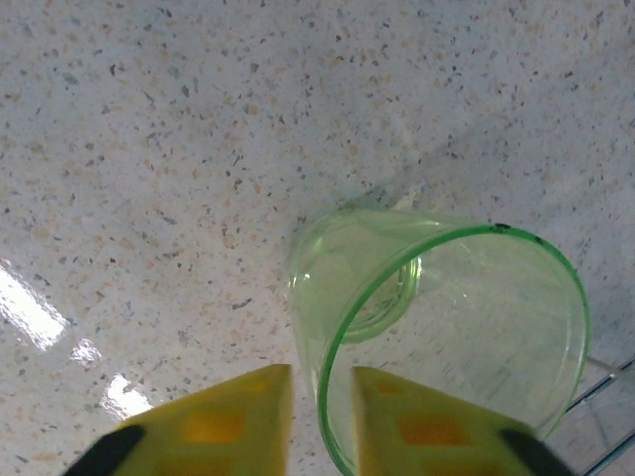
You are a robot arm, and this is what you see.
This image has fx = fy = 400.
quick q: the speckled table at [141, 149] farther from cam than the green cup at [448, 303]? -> No.
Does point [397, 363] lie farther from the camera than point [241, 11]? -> Yes.
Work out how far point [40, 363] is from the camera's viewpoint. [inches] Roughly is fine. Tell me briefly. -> About 6 inches.
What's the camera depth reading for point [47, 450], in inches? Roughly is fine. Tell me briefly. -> 6 inches or so.
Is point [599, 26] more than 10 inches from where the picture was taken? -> No.
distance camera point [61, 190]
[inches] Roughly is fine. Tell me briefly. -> 5 inches or so.
